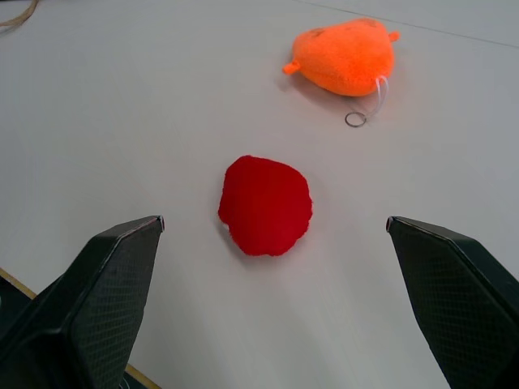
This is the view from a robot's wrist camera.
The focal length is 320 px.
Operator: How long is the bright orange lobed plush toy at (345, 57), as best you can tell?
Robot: about 8.5 cm
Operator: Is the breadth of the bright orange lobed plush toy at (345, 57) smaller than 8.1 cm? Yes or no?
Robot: yes
